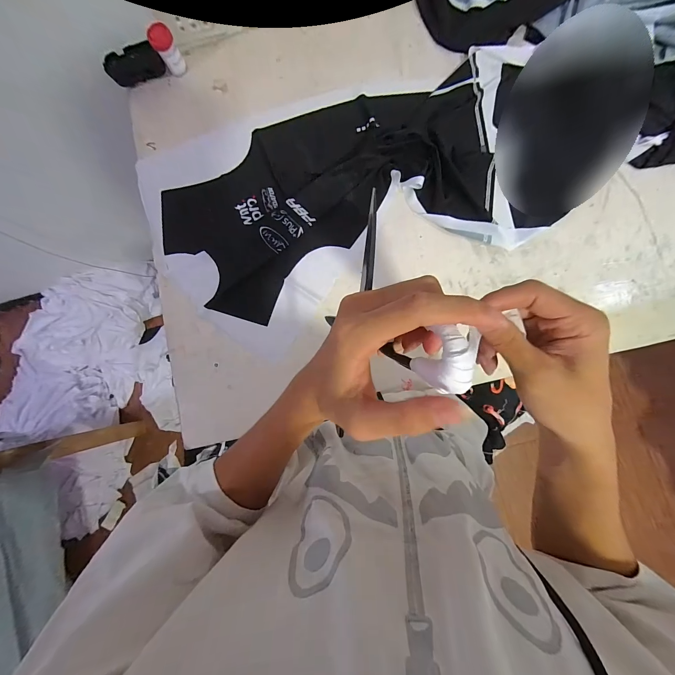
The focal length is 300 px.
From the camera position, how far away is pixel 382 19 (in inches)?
24.03

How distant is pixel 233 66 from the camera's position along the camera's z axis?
2.105 ft

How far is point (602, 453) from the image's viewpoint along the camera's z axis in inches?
8.00

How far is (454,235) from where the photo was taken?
1.761ft

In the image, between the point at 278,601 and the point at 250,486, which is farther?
the point at 250,486

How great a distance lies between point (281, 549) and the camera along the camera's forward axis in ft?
0.72

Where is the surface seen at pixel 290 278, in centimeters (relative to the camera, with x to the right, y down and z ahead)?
(-8.7, -10.9, 55.0)

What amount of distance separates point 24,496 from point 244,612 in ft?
3.91

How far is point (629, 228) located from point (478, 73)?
39.6cm

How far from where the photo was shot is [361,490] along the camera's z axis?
27.2cm

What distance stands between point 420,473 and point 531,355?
15.1 cm

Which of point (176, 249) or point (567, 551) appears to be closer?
point (567, 551)

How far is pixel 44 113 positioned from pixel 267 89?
0.97 metres

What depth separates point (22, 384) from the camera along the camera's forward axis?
1552 mm

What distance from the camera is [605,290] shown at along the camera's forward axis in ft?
1.65

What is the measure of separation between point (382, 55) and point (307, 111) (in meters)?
0.19

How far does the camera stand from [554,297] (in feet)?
0.61

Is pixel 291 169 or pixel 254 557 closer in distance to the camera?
pixel 254 557

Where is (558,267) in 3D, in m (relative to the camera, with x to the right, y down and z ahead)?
(0.381, -0.121, 0.514)

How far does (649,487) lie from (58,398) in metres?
2.61

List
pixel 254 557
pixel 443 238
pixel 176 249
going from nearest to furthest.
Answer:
pixel 254 557 → pixel 443 238 → pixel 176 249

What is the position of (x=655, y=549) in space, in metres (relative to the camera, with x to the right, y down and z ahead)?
(1.280, 0.853, 1.200)

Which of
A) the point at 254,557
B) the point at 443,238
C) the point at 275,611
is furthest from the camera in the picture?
the point at 443,238
